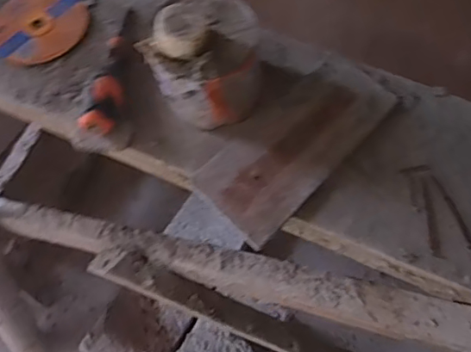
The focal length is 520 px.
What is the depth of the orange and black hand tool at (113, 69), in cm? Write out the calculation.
Opposite edges: (133, 11), (92, 132)
Real span parallel to the image plane ≈ 12.7 cm
Span in the image = √((133 - 92)² + (132 - 11)²) = 128 px
Depth = focal length · real span / span in the image = 520 · 12.7 / 128 = 51.6 cm
